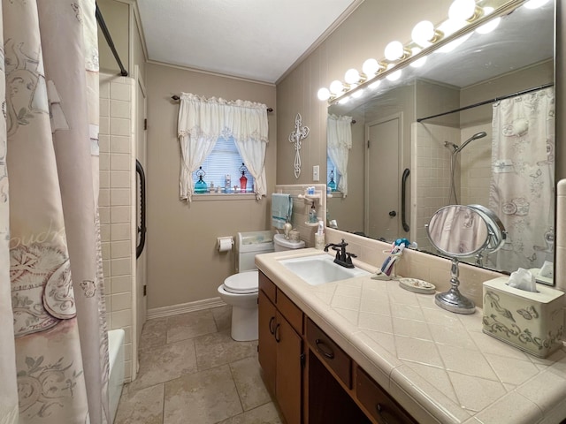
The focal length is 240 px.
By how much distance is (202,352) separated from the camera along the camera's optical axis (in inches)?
75.3

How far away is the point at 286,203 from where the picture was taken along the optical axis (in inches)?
91.5

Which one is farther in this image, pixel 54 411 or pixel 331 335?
pixel 331 335

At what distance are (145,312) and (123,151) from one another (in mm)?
1596

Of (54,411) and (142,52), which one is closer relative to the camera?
(54,411)

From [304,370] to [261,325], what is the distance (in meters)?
0.54

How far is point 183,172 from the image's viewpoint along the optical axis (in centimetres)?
245

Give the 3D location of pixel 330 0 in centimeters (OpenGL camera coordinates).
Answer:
(31, 137, -158)

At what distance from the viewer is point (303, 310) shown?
99cm

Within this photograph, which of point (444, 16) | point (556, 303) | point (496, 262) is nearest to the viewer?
point (556, 303)

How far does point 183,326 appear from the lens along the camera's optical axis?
7.51 ft

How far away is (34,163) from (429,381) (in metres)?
0.94

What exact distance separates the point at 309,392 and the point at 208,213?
1.96m

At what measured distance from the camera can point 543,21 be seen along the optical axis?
2.66ft

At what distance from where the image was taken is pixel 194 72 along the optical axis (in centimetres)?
249

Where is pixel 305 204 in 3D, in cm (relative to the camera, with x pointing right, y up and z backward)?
(20, 7, -219)

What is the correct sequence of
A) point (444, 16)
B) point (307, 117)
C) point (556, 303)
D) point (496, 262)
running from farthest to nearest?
point (307, 117) → point (444, 16) → point (496, 262) → point (556, 303)

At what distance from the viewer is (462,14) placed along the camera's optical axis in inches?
38.3

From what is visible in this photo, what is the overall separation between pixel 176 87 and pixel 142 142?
27.6 inches

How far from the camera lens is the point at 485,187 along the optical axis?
947 mm

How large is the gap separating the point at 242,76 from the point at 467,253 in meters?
2.62

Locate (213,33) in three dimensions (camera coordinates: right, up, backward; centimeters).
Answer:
(-55, 142, -194)

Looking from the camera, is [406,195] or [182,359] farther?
[182,359]
